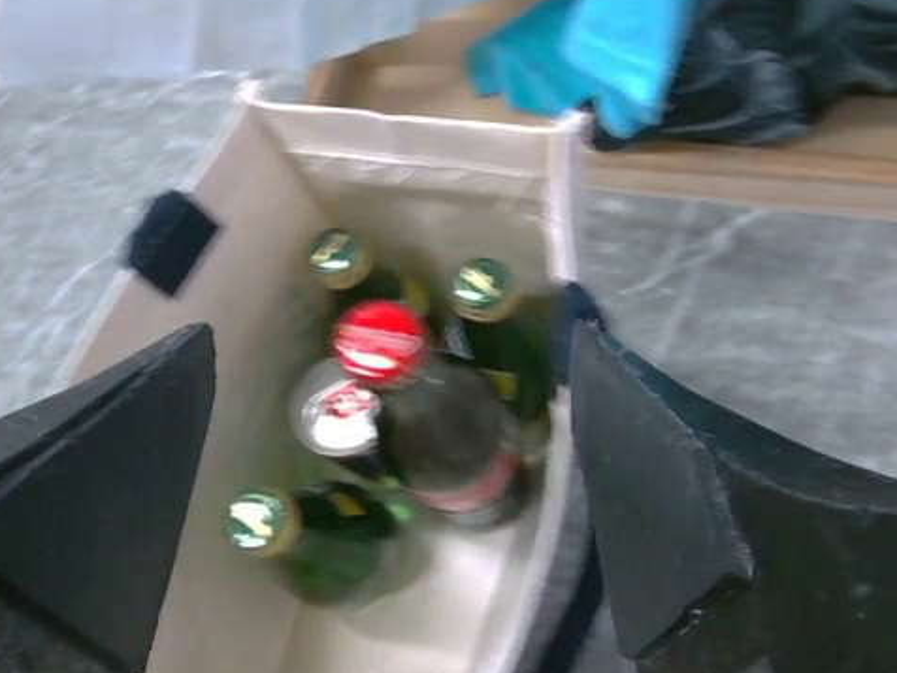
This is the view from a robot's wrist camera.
* **farther of the bag near column 440, row 193 and the red cap near column 381, row 338:** The bag
* **width of the red cap near column 381, row 338:** 3 cm
* **the green Perrier bottle near column 330, row 540 distance from viewpoint:** 35 cm
